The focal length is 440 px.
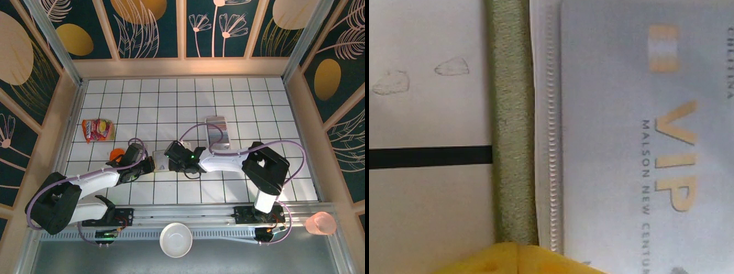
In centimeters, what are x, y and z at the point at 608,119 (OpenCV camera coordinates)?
(1.2, -0.4, 9.8)

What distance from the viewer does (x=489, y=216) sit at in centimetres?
9.6

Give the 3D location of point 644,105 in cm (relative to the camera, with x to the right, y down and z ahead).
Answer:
(2.1, -0.7, 10.2)

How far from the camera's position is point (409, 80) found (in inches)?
3.32

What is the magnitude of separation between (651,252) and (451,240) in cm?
4.7

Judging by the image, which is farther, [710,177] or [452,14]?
[710,177]

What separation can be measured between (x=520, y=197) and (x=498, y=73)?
2.7 centimetres

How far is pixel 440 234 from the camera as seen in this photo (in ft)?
0.296

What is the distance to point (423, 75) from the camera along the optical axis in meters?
0.086

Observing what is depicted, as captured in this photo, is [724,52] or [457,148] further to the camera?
[724,52]

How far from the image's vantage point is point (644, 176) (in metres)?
0.103

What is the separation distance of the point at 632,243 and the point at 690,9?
57mm

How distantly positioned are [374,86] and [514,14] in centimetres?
3.4

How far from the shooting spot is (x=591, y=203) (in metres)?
0.098

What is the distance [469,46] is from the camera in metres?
0.090

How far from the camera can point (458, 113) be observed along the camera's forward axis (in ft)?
0.296

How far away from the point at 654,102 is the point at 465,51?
1.78 inches

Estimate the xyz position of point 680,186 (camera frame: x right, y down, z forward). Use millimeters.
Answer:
(31, 12, 109)

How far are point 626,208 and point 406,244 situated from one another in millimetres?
49

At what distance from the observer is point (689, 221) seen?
0.111 metres

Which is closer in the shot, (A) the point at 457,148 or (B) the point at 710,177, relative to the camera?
(A) the point at 457,148
